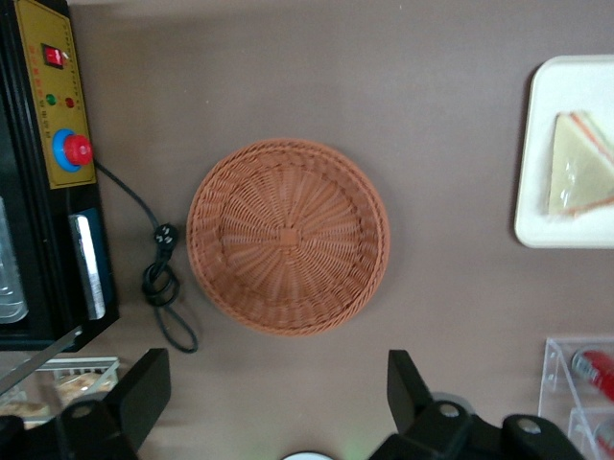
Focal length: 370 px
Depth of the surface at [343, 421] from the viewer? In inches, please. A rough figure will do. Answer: 26 inches
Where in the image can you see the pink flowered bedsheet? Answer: I can't find the pink flowered bedsheet in this picture.
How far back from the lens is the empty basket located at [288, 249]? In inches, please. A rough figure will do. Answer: 23 inches
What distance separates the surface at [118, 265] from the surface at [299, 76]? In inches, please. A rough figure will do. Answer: 17 inches
